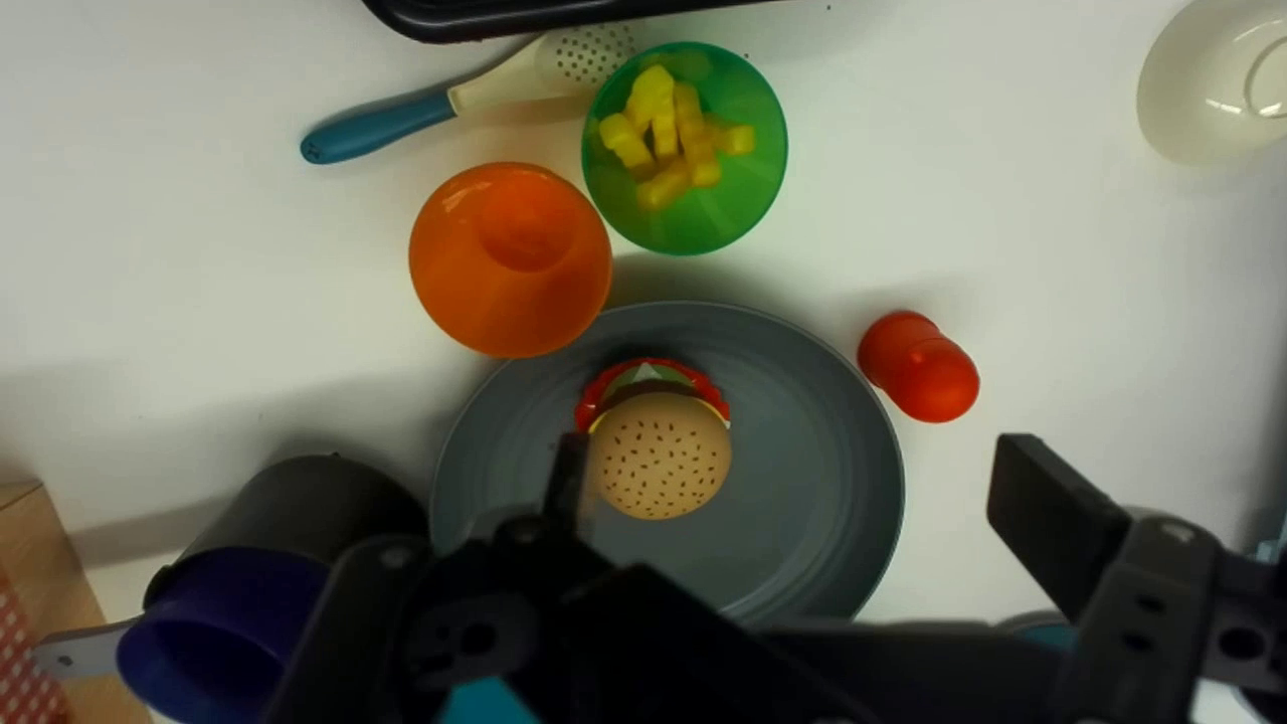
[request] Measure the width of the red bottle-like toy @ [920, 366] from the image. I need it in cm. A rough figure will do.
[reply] 4 cm.
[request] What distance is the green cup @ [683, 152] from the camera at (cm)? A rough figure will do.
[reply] 33 cm.
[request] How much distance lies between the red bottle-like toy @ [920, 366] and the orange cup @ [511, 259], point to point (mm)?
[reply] 203 mm.
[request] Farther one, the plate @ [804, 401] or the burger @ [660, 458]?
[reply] The plate.
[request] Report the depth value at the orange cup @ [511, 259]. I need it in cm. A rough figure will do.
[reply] 36 cm.
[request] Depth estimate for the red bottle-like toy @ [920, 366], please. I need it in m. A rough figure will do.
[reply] 0.35 m.
